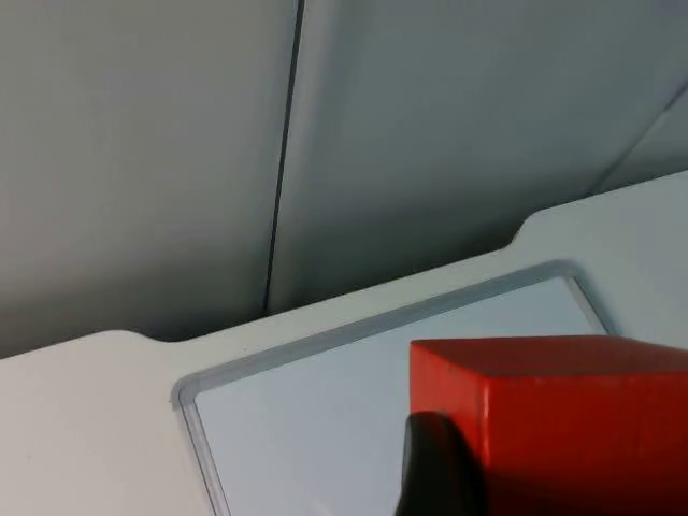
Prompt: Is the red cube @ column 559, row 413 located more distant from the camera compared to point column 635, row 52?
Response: No

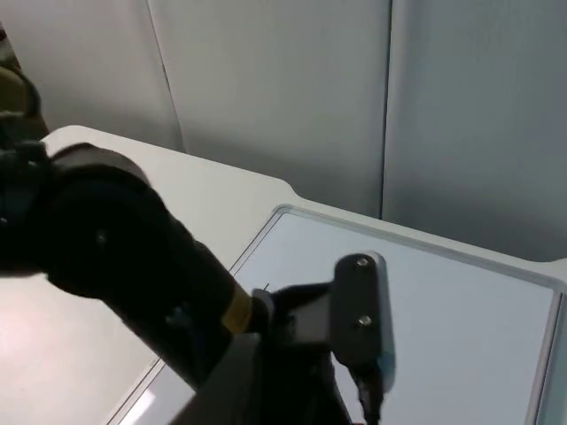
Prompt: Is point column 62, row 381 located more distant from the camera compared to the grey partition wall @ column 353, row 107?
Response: No

